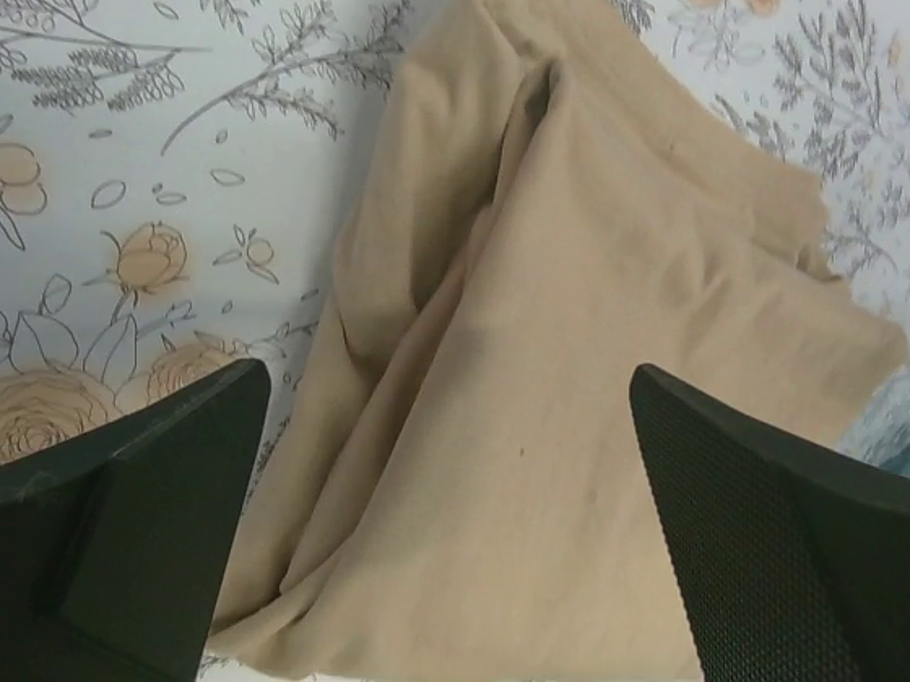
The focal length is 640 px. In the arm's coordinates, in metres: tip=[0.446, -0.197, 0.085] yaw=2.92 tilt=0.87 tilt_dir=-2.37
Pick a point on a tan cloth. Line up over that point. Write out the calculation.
Tan cloth: pixel (563, 226)
Going straight down, the gripper lands at: (362, 335)
Offset right in the picture: about 0.059 m
Offset up in the picture: about 0.031 m
Picture right, in the arm's axes = (cos(yaw), sin(yaw)) = (cos(2.92), sin(2.92)) = (-0.976, 0.220)
Picture up, in the arm's axes = (-sin(yaw), cos(yaw)) = (-0.220, -0.976)
Move = offset right * picture right + offset up * picture up = 0.059 * (-0.976, 0.220) + 0.031 * (-0.220, -0.976) = (-0.064, -0.017) m
Goal = tip + move = (0.446, -0.197) + (-0.064, -0.017) = (0.382, -0.214) m
Length of the move = sqrt((-0.064)^2 + (-0.017)^2) = 0.066 m
Lined up to begin with (within 0.02 m)? 0.066 >= 0.02, so no
